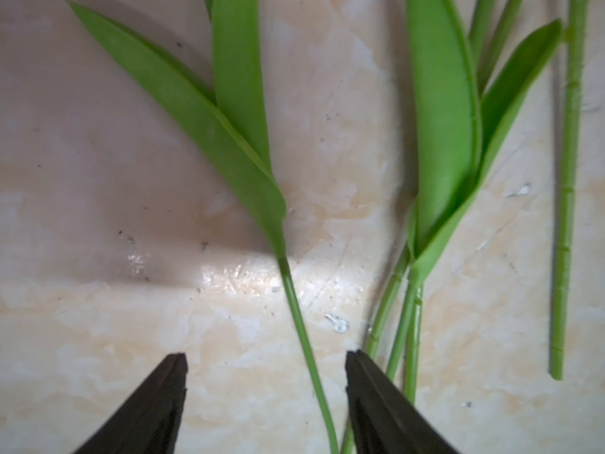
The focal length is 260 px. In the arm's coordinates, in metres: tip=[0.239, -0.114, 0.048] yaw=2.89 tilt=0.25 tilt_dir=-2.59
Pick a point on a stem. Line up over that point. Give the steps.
Stem: at (285, 270)
Spot straight below the gripper: (251, 303)
Gap right in the picture ≈ 0.016 m
Gap up in the picture ≈ 0.018 m
Picture right, in the arm's axes = (cos(yaw), sin(yaw)) = (cos(2.89), sin(2.89)) = (-0.969, 0.249)
Picture up, in the arm's axes = (-sin(yaw), cos(yaw)) = (-0.249, -0.969)
Move = gap right * picture right + gap up * picture up = 0.016 * (-0.969, 0.249) + 0.018 * (-0.249, -0.969) = (-0.020, -0.013) m
New position = tip + move = (0.239, -0.114) + (-0.020, -0.013) = (0.219, -0.127) m
Distance to move = sqrt((-0.020)^2 + (-0.013)^2) = 0.024 m
Already lined up (within 0.02 m)? 0.024 >= 0.02, so no
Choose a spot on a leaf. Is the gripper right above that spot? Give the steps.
Leaf: at (236, 42)
Spot straight below the gripper: (251, 303)
Gap right in the picture ≈ -0.004 m
Gap up in the picture ≈ 0.105 m
Picture right, in the arm's axes = (cos(yaw), sin(yaw)) = (cos(2.89), sin(2.89)) = (-0.969, 0.249)
Picture up, in the arm's axes = (-sin(yaw), cos(yaw)) = (-0.249, -0.969)
Move = gap right * picture right + gap up * picture up = -0.004 * (-0.969, 0.249) + 0.105 * (-0.249, -0.969) = (-0.022, -0.103) m
New position = tip + move = (0.239, -0.114) + (-0.022, -0.103) = (0.217, -0.217) m
Distance to move = sqrt((-0.022)^2 + (-0.103)^2) = 0.105 m
Lined up (within 0.02 m)? 0.105 >= 0.02, so no
